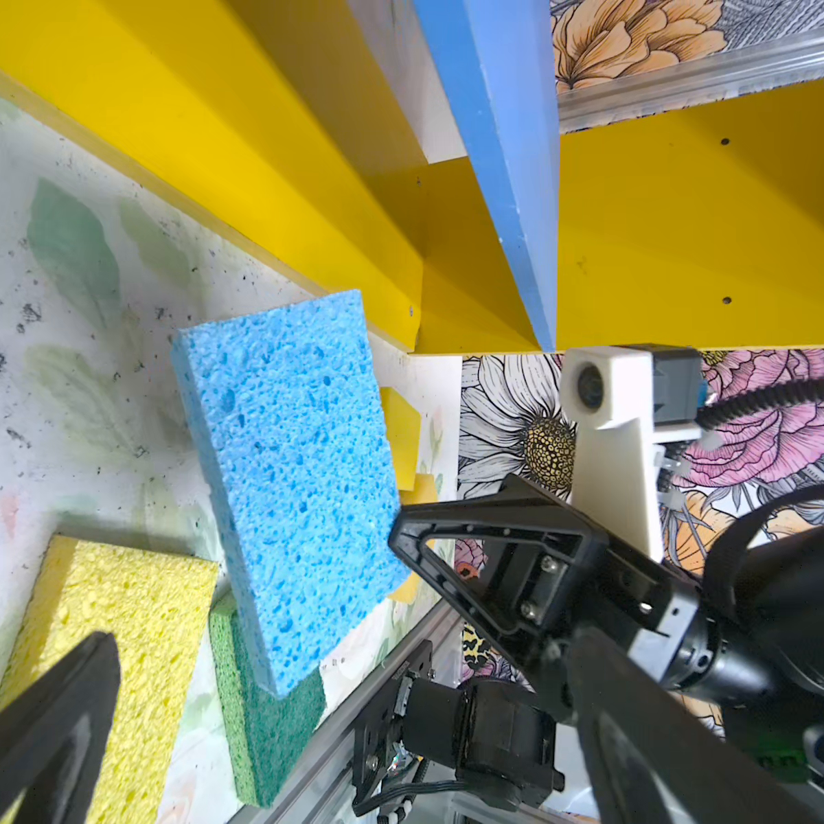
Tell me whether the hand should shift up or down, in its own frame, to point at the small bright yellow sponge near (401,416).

down

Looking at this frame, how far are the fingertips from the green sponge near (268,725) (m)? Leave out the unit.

0.204

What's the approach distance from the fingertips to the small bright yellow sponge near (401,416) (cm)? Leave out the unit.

29.4

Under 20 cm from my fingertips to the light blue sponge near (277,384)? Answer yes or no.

yes

